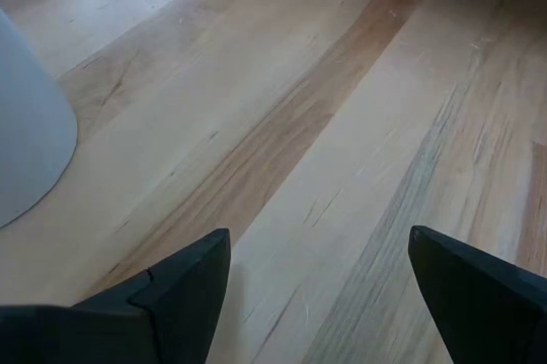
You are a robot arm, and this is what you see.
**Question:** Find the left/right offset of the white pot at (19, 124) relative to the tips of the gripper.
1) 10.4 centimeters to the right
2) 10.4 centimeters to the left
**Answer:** 2

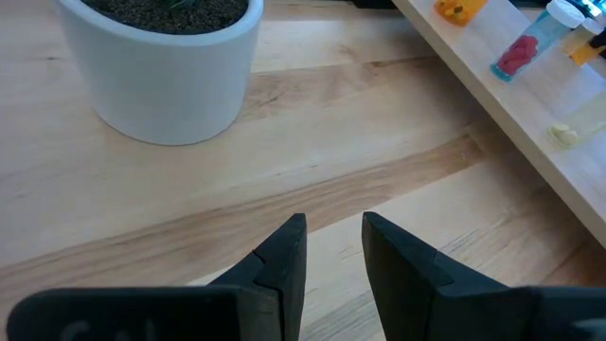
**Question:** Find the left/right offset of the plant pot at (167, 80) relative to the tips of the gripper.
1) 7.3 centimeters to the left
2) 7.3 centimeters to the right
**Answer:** 1

